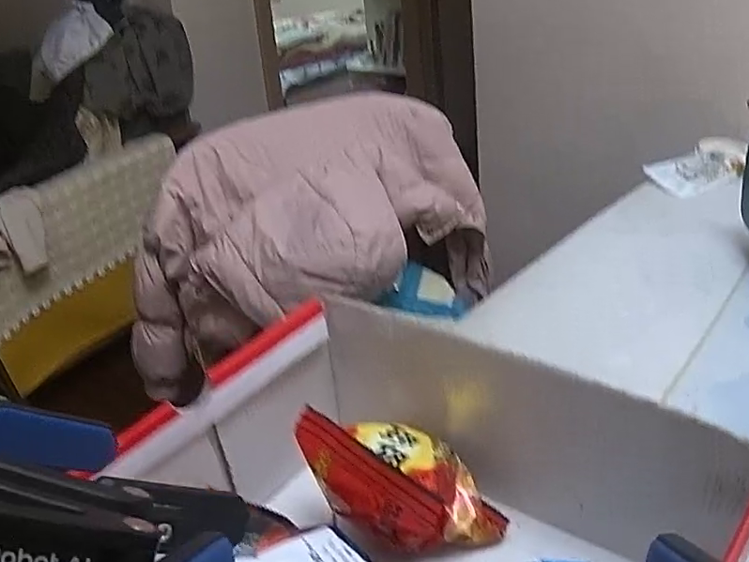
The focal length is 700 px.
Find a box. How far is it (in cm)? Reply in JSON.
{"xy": [589, 470], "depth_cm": 36.3}
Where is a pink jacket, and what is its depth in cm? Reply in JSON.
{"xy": [287, 207], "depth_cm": 99.0}
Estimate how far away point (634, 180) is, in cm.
116.1
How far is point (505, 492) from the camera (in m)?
0.410
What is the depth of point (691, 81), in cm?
100.2
